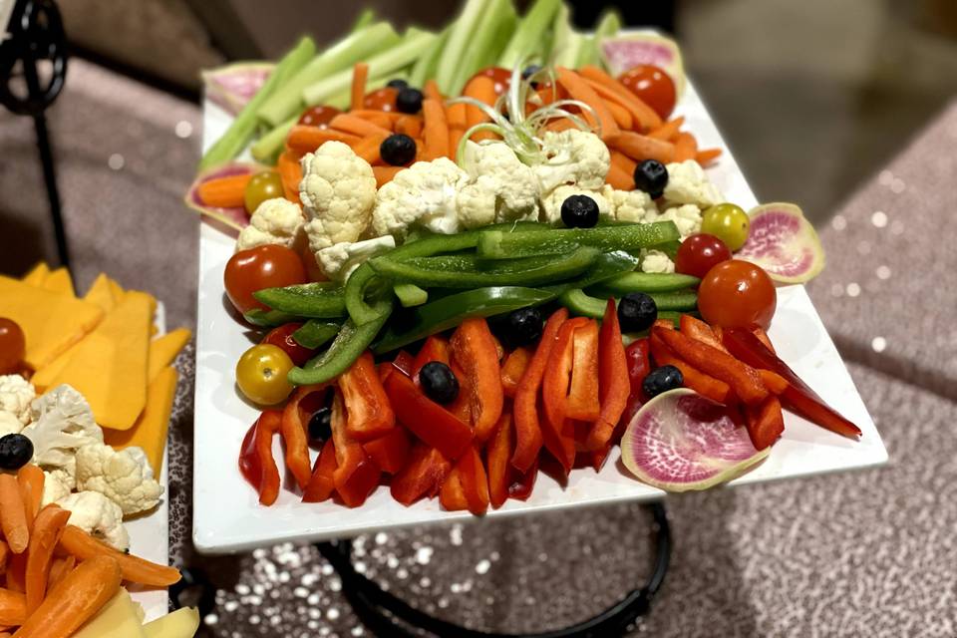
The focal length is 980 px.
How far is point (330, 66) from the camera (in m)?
0.699
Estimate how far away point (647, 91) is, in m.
0.644
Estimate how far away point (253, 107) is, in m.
0.662
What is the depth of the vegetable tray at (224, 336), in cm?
45.3
